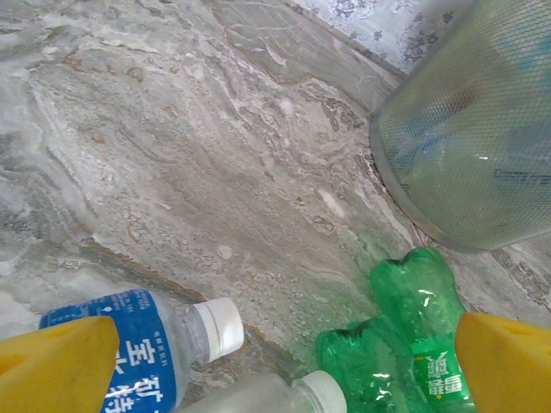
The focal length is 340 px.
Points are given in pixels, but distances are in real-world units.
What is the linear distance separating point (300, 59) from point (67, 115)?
0.828ft

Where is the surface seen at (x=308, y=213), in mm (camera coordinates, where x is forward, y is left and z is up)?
(292, -25, -6)

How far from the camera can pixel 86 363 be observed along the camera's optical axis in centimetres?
8.1

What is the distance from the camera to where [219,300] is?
187 mm

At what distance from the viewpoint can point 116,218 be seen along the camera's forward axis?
22.1cm

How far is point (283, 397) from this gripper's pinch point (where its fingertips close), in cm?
9.1

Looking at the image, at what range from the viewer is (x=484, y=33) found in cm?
25.1

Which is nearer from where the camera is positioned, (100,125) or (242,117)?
(100,125)

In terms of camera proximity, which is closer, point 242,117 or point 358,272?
point 358,272

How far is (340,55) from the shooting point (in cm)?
42.6

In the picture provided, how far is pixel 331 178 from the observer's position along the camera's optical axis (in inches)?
12.71

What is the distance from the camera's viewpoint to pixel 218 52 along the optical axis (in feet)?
1.090

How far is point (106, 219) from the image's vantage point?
0.218 m

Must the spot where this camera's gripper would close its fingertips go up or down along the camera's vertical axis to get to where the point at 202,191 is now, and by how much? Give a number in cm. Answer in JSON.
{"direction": "up", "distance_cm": 4.7}

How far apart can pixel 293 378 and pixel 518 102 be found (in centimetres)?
24.5

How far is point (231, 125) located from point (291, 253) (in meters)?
0.125

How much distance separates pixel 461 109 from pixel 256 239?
193 millimetres

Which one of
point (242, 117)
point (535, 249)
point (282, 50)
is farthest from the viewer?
point (535, 249)

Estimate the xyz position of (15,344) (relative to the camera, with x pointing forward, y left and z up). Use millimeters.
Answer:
(74, 58, -30)

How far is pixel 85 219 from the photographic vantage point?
21.2 cm

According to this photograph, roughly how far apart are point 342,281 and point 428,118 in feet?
0.530

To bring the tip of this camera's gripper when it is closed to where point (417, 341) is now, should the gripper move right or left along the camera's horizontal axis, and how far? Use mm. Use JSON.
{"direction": "right", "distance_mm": 94}

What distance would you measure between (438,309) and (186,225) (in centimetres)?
18.7

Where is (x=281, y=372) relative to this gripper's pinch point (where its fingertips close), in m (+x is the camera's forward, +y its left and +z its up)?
(0.130, 0.000, -0.075)

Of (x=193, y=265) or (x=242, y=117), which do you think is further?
(x=242, y=117)

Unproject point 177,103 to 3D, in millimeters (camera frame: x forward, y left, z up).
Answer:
(283, 86, 87)

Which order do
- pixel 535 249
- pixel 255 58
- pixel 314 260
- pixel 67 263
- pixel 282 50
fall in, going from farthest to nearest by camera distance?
pixel 535 249 → pixel 282 50 → pixel 255 58 → pixel 314 260 → pixel 67 263
